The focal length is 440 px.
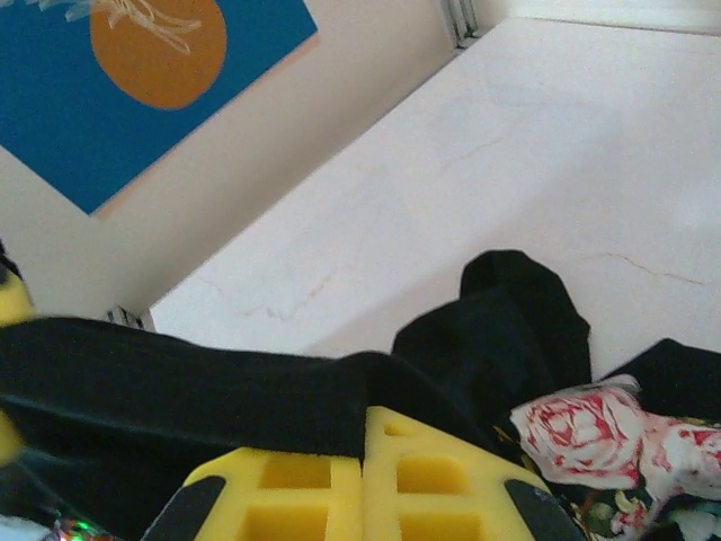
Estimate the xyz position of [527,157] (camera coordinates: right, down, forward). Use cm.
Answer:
(18.6, -12.4, 48.4)

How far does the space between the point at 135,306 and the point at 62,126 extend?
0.277m

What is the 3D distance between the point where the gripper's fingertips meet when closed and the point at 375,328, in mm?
339

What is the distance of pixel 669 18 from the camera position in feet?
1.652

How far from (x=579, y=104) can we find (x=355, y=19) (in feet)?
1.177

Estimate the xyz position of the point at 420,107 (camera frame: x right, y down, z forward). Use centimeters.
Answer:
(9.0, -23.5, 63.8)

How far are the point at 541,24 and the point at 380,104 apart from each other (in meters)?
0.267

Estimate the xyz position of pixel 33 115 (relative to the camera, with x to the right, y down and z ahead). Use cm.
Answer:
(-37.6, -17.9, 50.7)

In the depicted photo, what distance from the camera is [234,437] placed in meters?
0.072

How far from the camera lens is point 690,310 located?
0.319m

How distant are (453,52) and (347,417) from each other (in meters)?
0.818

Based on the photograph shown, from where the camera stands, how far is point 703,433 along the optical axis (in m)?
0.190

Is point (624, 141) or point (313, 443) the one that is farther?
point (624, 141)

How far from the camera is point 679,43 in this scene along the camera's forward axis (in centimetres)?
48.7

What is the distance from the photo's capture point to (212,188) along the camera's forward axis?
0.664 meters

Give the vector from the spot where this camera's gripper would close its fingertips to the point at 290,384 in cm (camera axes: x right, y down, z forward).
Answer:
(-1.4, -1.3, -1.4)

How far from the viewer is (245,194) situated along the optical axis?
69.7 cm

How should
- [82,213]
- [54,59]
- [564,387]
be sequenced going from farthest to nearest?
[82,213] > [54,59] > [564,387]

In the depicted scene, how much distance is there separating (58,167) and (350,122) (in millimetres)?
428

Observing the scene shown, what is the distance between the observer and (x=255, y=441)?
71 millimetres

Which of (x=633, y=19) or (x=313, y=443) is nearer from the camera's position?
(x=313, y=443)

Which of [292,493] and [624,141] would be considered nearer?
[292,493]

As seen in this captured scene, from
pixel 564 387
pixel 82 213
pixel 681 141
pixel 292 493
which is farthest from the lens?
pixel 82 213

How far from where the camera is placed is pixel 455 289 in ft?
1.376

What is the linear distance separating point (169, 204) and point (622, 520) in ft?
2.057

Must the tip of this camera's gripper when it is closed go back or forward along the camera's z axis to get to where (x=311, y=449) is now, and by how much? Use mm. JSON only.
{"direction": "back", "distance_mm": 24}

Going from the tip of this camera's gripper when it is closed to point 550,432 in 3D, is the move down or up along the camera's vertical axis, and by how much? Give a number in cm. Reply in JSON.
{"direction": "down", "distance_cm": 4.3}
